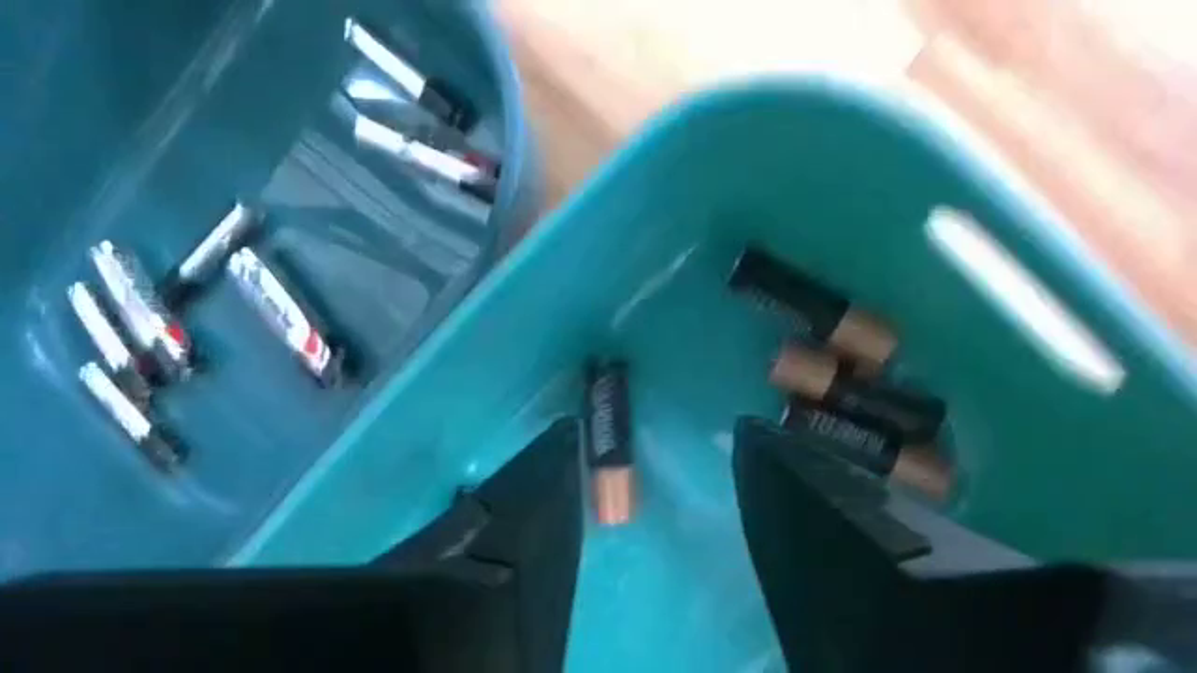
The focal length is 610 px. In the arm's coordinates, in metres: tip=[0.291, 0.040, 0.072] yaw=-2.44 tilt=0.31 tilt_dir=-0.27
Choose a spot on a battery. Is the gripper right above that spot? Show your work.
Battery: pixel (610, 443)
Where the gripper would land: (690, 371)
Gap right in the picture ≈ -0.022 m
Gap up in the picture ≈ -0.020 m
Picture right, in the arm's axes = (cos(yaw), sin(yaw)) = (cos(-2.44), sin(-2.44)) = (-0.764, -0.645)
Picture up, in the arm's axes = (-sin(yaw), cos(yaw)) = (0.645, -0.764)
Move = gap right × picture right + gap up × picture up = -0.022 × (-0.764, -0.645) + (-0.020) × (0.645, -0.764) = (0.004, 0.029) m
New position = tip + move = (0.291, 0.040) + (0.004, 0.029) = (0.295, 0.069) m
Distance to move = √(0.004² + 0.029²) = 0.029 m
Lined up (within 0.02 m)? 0.029 ≥ 0.02, so no
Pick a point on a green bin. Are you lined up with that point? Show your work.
Green bin: pixel (1048, 281)
Where the gripper would land: (690, 371)
Gap right in the picture ≈ 0.068 m
Gap up in the picture ≈ 0.029 m
Picture right, in the arm's axes = (cos(yaw), sin(yaw)) = (cos(-2.44), sin(-2.44)) = (-0.764, -0.645)
Picture up, in the arm's axes = (-sin(yaw), cos(yaw)) = (0.645, -0.764)
Move = gap right × picture right + gap up × picture up = 0.068 × (-0.764, -0.645) + 0.029 × (0.645, -0.764) = (-0.033, -0.066) m
New position = tip + move = (0.291, 0.040) + (-0.033, -0.066) = (0.258, -0.026) m
Distance to move = √((-0.033)² + (-0.066)²) = 0.074 m
Lined up (within 0.02 m)? 0.074 ≥ 0.02, so no
